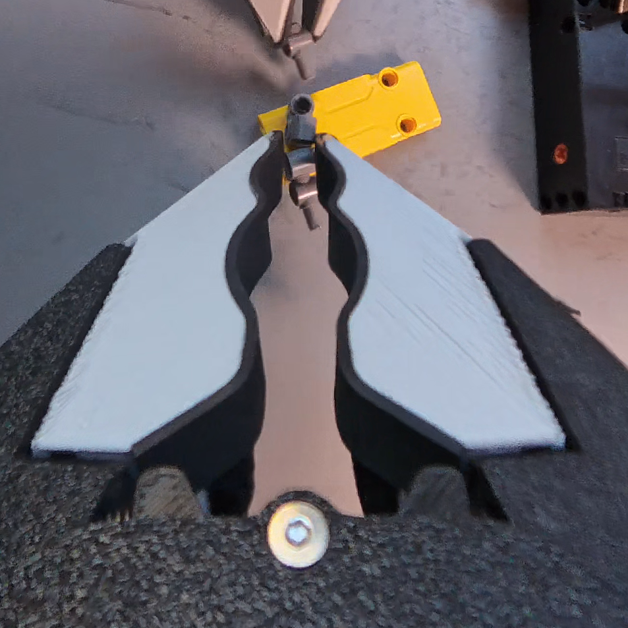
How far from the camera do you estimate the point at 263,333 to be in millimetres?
169

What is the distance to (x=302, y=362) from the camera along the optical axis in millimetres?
173

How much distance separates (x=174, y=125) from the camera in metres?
0.154

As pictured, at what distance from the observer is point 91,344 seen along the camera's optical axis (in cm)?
7.9

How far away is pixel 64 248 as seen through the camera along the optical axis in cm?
15.2

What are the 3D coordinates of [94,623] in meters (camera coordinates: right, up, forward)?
(-0.019, -0.025, 0.053)

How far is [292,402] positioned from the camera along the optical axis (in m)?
0.174

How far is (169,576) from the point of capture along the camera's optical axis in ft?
0.181

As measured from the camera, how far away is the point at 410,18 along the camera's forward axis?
166mm

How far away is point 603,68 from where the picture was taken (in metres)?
0.158
